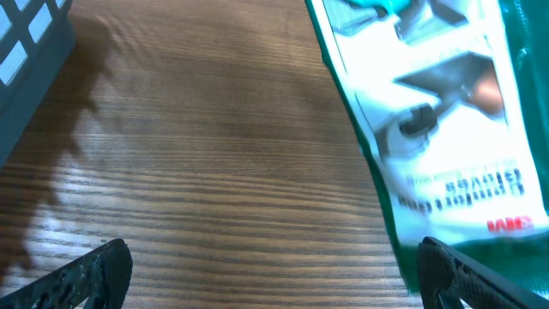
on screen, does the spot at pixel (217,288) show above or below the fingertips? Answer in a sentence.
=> In the picture, the spot at pixel (217,288) is below the fingertips.
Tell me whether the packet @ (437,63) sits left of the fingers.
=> no
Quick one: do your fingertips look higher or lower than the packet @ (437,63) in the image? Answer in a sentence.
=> In the image, the fingertips appear lower than the packet @ (437,63).
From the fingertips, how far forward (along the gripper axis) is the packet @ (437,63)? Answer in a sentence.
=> The forward offset of the packet @ (437,63) from the gripper's fingertips along the tool axis is 1.9in.
